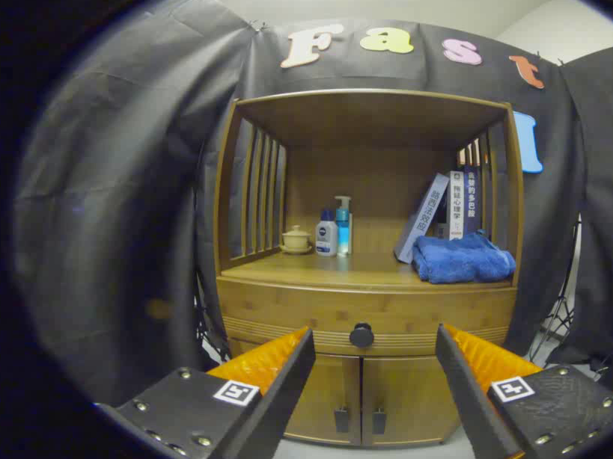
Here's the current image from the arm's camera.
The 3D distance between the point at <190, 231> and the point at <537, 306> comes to one hundred forty-three centimetres.
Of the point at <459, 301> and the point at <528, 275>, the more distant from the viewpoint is the point at <528, 275>.
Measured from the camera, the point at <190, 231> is eighty-two centimetres away.
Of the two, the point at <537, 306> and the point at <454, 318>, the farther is the point at <537, 306>.
